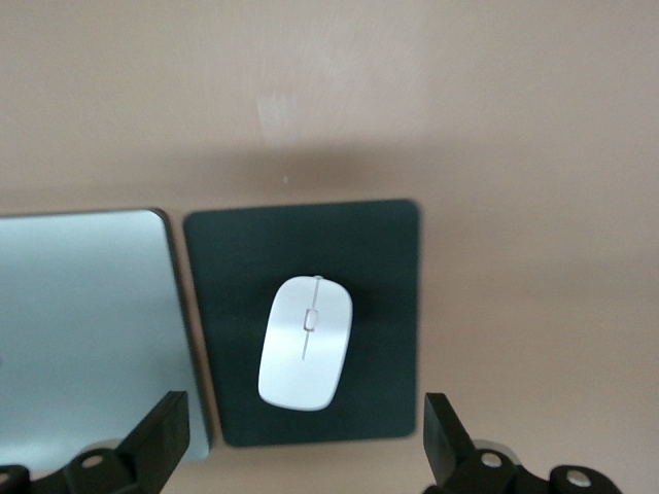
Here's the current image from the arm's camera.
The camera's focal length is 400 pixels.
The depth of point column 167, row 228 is 26.5 cm.
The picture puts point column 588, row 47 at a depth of 24.1 cm.
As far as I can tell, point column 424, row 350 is 31.0 cm from the camera.
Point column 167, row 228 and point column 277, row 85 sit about 11.7 cm from each other.
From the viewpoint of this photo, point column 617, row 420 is 34.1 cm away.
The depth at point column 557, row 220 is 27.8 cm.
